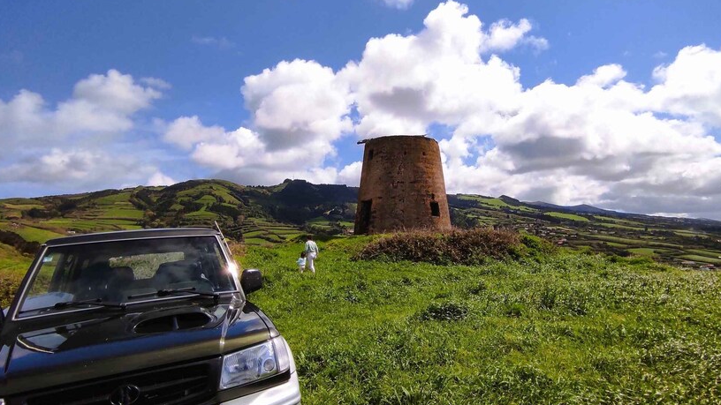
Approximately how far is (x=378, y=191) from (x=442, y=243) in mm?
6824

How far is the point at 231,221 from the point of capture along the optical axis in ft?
247

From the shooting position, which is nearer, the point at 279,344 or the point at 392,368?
the point at 279,344

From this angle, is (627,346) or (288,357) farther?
(627,346)

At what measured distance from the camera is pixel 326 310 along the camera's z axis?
340 inches

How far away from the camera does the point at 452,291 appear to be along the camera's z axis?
10080 mm

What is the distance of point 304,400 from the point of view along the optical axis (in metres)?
4.09

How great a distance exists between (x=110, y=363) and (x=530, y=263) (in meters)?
15.5

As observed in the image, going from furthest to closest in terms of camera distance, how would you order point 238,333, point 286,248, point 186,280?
point 286,248, point 186,280, point 238,333

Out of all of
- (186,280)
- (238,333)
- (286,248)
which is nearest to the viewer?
(238,333)

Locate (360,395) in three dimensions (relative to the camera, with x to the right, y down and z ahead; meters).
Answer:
(0.00, 2.05, 4.20)

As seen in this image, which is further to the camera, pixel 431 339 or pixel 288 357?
pixel 431 339

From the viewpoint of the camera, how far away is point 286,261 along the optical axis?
16855 millimetres

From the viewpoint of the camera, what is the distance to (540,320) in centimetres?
706

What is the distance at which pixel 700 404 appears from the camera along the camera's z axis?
3.55 metres

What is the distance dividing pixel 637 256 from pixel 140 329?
1963 centimetres

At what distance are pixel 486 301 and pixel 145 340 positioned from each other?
736 centimetres

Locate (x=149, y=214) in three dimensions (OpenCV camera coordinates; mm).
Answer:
(-36811, 2237, 69468)

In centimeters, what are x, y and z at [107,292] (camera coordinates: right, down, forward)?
(-227, 81, 357)

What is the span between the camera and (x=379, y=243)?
680 inches

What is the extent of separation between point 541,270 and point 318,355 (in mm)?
10541

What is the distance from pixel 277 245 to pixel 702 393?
21532 millimetres

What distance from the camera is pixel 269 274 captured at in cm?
1252
